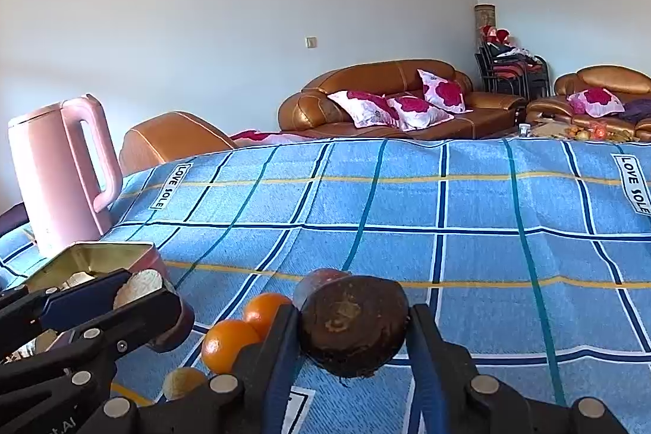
In reality, the dark fruit is 32 mm wide.
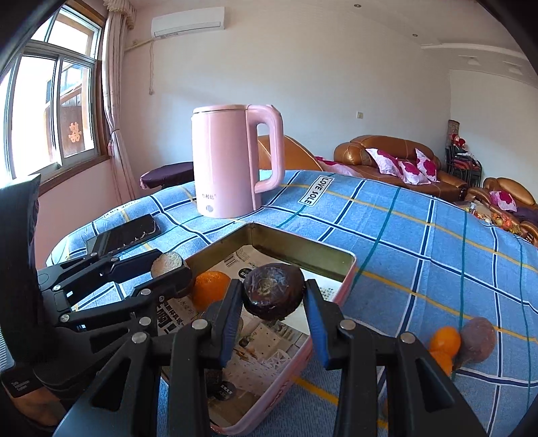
In reality, the dark brown wrinkly fruit is 33 mm wide.
